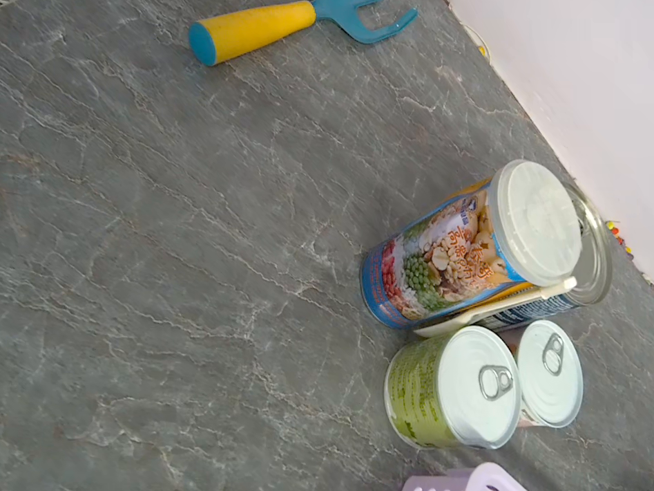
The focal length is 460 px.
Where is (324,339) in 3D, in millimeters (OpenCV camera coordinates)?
(1, 61, 319)

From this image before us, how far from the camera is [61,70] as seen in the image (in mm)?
296

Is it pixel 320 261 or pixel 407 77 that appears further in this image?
pixel 407 77

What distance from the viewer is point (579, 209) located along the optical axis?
0.319m

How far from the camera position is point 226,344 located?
290 mm

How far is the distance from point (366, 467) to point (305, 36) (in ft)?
1.014

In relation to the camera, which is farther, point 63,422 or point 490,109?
point 490,109

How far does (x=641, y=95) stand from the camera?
1.510 feet

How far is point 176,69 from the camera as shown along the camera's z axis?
0.329 m

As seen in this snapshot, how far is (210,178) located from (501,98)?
0.339 m

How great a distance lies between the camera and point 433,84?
1.473ft

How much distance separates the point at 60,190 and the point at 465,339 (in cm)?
24.8

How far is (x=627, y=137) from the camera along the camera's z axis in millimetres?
492

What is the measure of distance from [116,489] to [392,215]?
248mm

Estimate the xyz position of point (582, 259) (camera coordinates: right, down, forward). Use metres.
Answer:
(0.180, 0.009, 0.304)

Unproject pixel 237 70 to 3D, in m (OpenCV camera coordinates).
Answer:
(-0.059, -0.115, 0.350)

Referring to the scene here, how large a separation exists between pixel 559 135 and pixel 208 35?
1.362 feet

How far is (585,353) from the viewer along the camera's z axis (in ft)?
1.463

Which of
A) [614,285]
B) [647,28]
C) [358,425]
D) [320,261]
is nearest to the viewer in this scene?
[358,425]

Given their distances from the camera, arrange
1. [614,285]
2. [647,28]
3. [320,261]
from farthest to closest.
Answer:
[614,285] > [647,28] > [320,261]

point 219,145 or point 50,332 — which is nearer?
point 50,332

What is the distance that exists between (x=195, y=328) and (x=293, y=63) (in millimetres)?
204

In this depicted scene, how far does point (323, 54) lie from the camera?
0.392m
